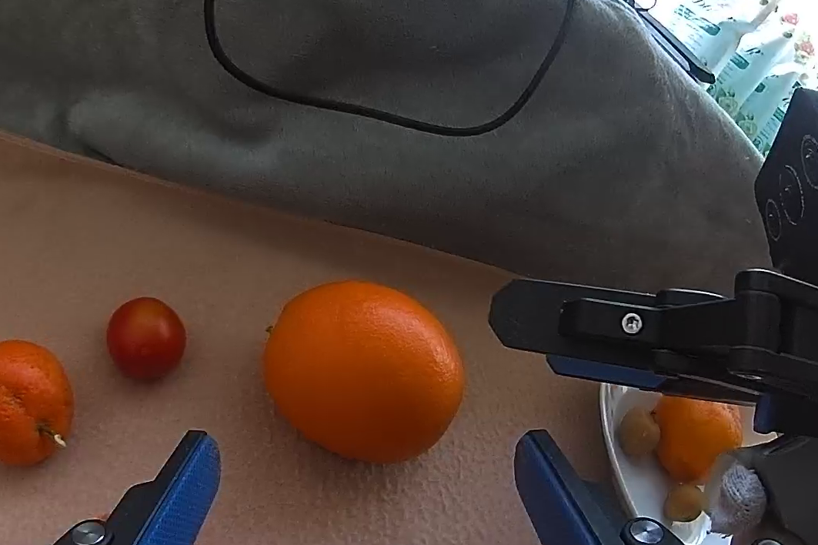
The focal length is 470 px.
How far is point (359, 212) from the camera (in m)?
0.241
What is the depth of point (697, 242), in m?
0.290
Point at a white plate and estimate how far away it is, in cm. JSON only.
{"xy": [639, 478], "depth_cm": 23.6}
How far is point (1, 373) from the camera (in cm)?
10.9
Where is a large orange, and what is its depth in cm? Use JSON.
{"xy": [362, 370], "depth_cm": 15.3}
